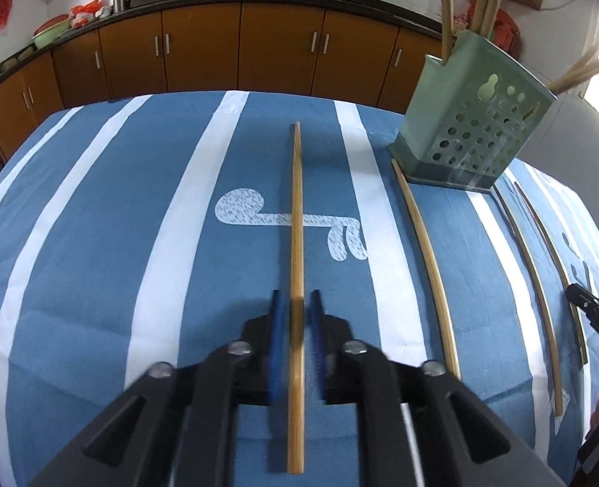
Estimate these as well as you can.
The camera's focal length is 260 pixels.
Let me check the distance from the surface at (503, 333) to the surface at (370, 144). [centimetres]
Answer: Approximately 20.0 cm.
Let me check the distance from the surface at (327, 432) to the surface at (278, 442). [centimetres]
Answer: Approximately 2.2 cm.
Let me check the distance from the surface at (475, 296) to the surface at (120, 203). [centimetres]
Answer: Approximately 25.6 cm.
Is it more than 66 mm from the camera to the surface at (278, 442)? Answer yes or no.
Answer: Yes.
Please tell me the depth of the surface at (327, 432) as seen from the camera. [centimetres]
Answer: Approximately 9.3 cm.
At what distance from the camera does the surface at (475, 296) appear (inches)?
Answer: Approximately 5.7 in.
